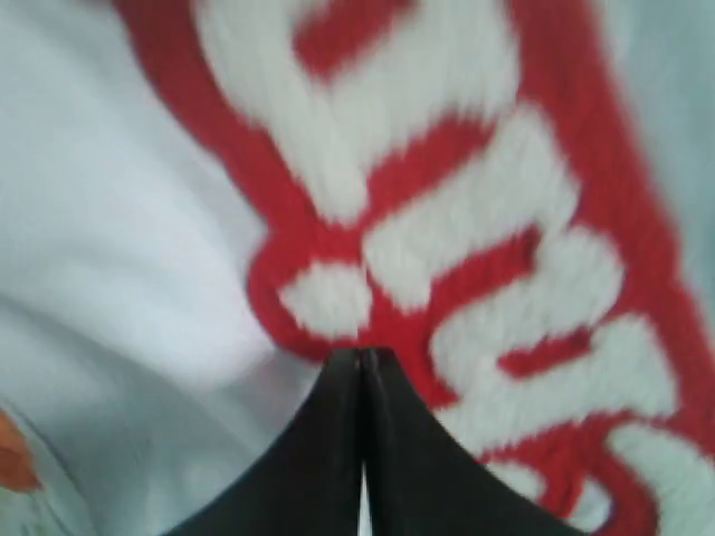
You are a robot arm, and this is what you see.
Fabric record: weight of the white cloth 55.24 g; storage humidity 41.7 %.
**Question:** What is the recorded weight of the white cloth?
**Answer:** The white cloth's recorded weight is 55.24 g.

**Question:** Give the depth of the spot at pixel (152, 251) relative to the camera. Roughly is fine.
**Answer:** The spot at pixel (152, 251) appears at a camera distance of 0.14 metres.

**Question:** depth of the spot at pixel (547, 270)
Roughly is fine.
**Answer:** The distance from the camera to the spot at pixel (547, 270) is 0.13 metres.

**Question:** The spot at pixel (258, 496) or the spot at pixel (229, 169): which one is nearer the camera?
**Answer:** Of the spot at pixel (258, 496) and the spot at pixel (229, 169), the camera is closer to the spot at pixel (258, 496).

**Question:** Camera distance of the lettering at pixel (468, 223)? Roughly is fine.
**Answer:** The depth of the lettering at pixel (468, 223) is 0.12 metres.

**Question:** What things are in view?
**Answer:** White fabric, a red patch with white lettering, a dark gripper tip and a bit of orange at the lower left.

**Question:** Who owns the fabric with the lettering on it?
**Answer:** Can't tell from the photo.

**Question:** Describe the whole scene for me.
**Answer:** A close, slightly blurry view shows white fabric with fuzzy white lettering on a red backing. A dark pointed gripper reaches in from the bottom edge. A small orange patch shows at the lower left.

